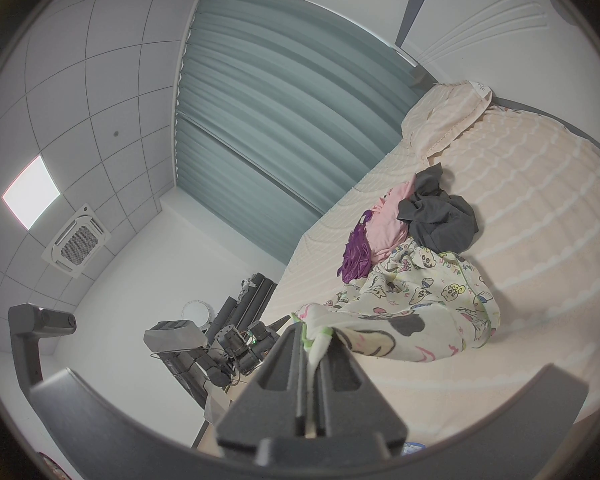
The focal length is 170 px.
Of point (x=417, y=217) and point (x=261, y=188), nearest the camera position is point (x=417, y=217).
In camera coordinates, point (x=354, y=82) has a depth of 1.1 meters.
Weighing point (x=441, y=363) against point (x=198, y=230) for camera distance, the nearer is point (x=441, y=363).
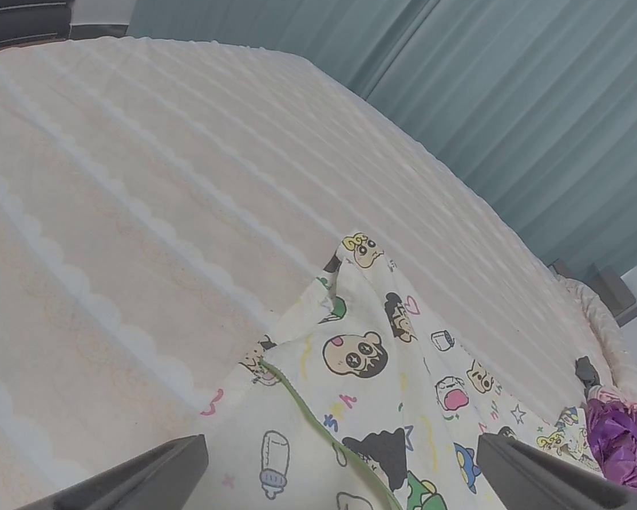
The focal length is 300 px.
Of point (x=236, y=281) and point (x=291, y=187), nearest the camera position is point (x=236, y=281).
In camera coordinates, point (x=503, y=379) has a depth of 0.3 meters.
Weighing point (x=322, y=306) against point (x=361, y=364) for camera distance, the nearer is point (x=361, y=364).
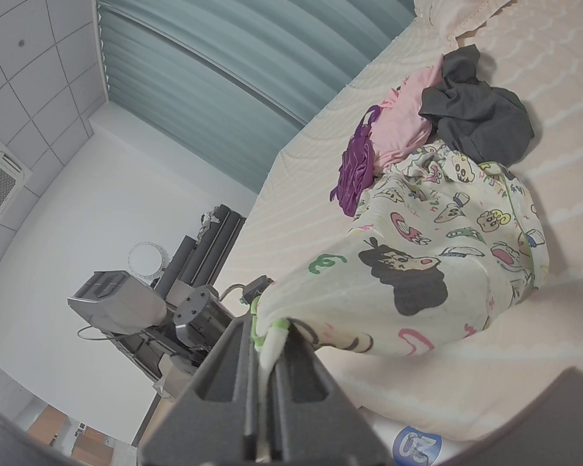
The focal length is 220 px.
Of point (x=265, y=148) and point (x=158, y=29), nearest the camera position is point (x=158, y=29).
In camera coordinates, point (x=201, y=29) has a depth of 1.2 meters.
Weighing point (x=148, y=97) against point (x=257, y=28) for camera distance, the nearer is point (x=257, y=28).
